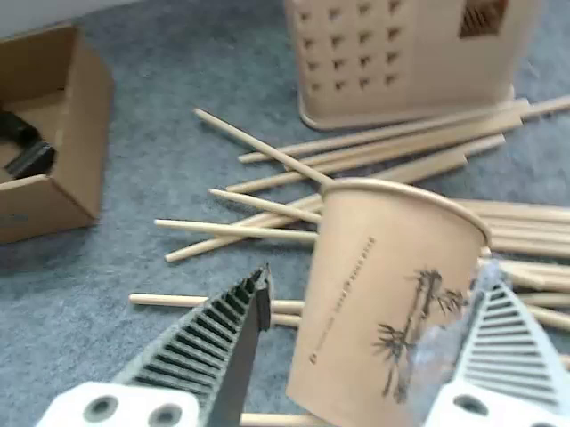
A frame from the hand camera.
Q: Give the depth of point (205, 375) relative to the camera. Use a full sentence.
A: The distance between the lens and point (205, 375) is 0.087 m.
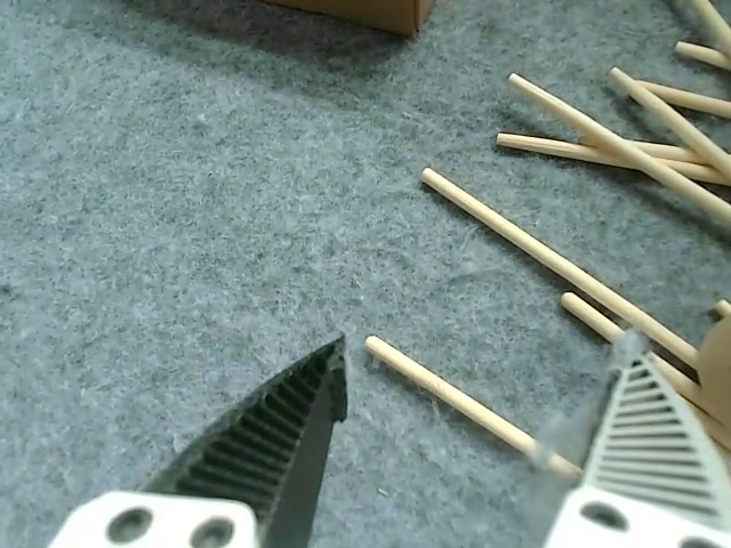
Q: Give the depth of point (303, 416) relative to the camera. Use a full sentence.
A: The distance between the lens and point (303, 416) is 0.104 m.
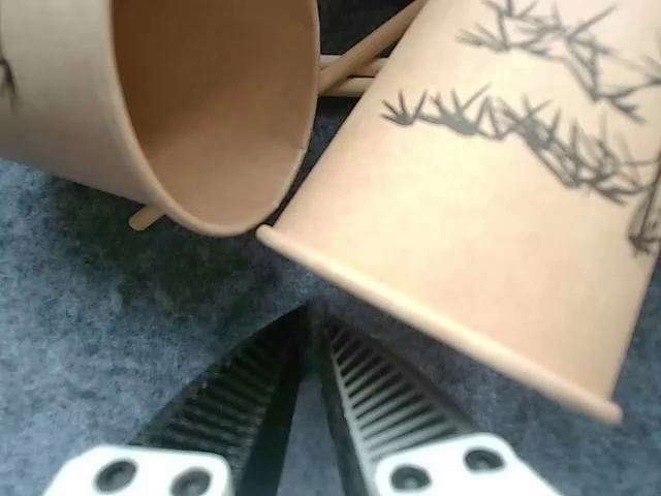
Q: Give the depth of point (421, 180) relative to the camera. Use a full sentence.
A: The distance between the lens and point (421, 180) is 0.073 m.
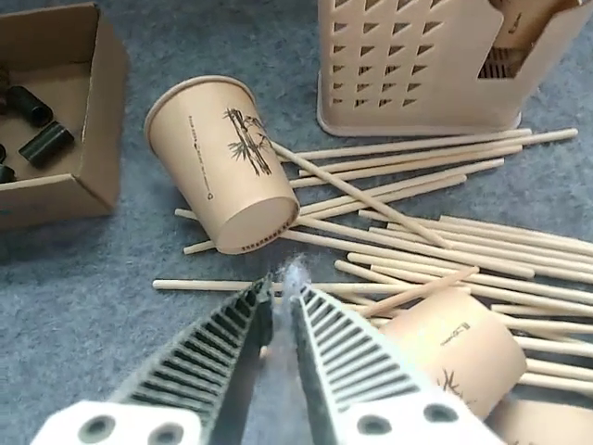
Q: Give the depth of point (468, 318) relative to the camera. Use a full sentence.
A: The distance between the lens and point (468, 318) is 0.183 m.
